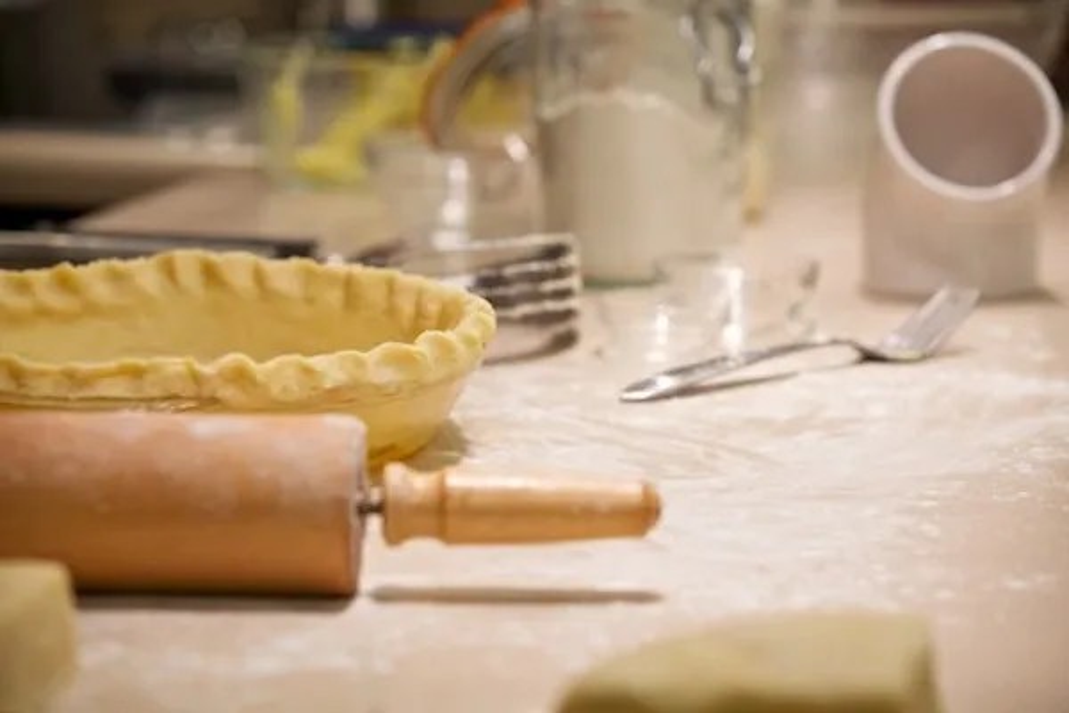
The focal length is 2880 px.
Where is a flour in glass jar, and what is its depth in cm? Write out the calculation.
Pixel: (636, 182)
Edges: (540, 123), (734, 241)
Size in pixels = sqrt((734 - 540)^2 + (241 - 123)^2) = 227 px
True size ≈ 12.1 cm
Distance = focal length * true size / size in pixels = 2880 * 12.1 / 227 = 153.5 cm
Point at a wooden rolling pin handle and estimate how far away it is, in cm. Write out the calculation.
Pixel: (514, 507)
Edges: (382, 507), (660, 510)
Size in pixels = sqrt((660 - 382)^2 + (510 - 507)^2) = 278 px
True size ≈ 9.8 cm
Distance = focal length * true size / size in pixels = 2880 * 9.8 / 278 = 101.5 cm
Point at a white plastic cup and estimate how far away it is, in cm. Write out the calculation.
Pixel: (959, 168)
Edges: (936, 289), (980, 34)
Size in pixels = sqrt((980 - 936)^2 + (289 - 34)^2) = 259 px
True size ≈ 13.6 cm
Distance = focal length * true size / size in pixels = 2880 * 13.6 / 259 = 151.2 cm
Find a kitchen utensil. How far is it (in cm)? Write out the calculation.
Pixel: (888, 348)
Edges: (620, 394), (970, 312)
Size in pixels = sqrt((970 - 620)^2 + (394 - 312)^2) = 359 px
True size ≈ 17.1 cm
Distance = focal length * true size / size in pixels = 2880 * 17.1 / 359 = 137.2 cm
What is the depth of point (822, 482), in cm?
115.3
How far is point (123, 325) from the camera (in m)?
1.205
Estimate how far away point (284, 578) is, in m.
1.019
